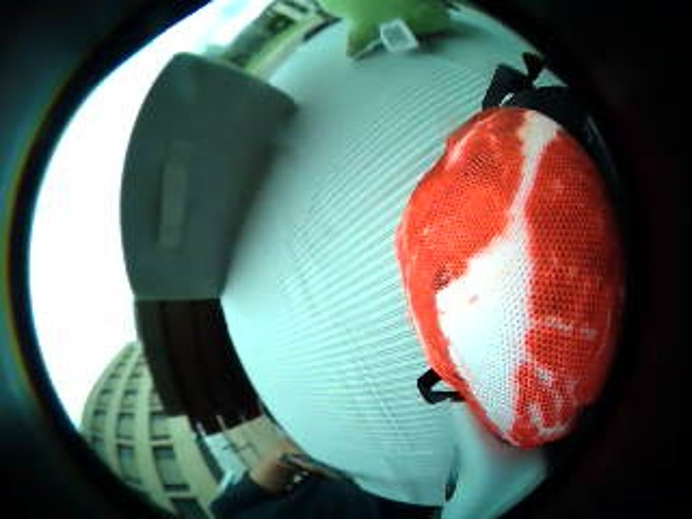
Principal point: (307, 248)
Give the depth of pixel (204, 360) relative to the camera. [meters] about 0.719 meters
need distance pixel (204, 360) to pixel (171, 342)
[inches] about 8.0 inches
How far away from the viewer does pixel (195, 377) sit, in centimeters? about 65.0 centimeters
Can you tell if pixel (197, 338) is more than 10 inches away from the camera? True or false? true
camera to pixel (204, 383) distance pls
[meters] about 0.658 meters
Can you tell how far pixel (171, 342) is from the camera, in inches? about 25.9 inches
